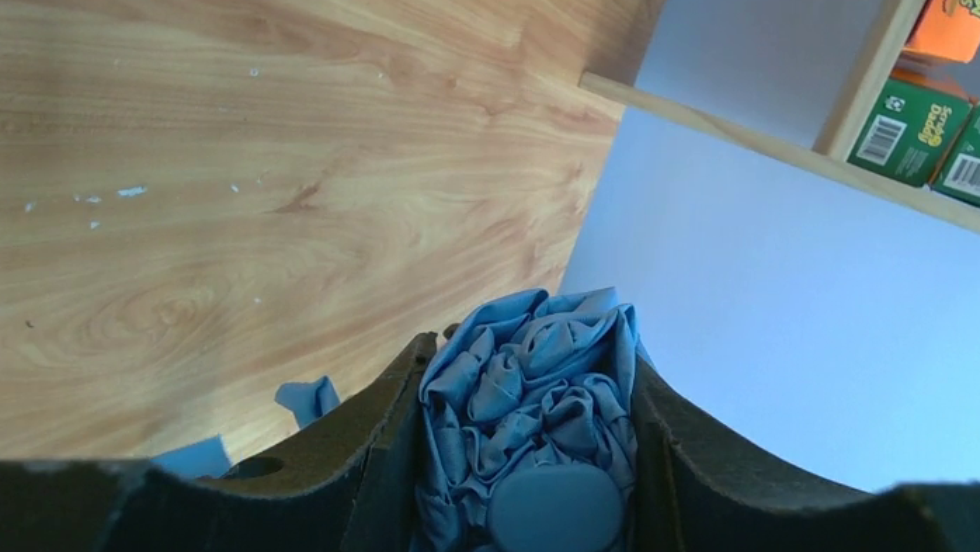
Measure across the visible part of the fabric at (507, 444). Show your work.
True span ≈ 2.9 cm
Opposite edges: (425, 438), (635, 454)
Span in the image = sqrt((635 - 425)^2 + (454 - 438)^2) = 211 px
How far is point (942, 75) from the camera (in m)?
0.52
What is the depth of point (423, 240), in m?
0.36
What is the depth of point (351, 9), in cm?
22.5
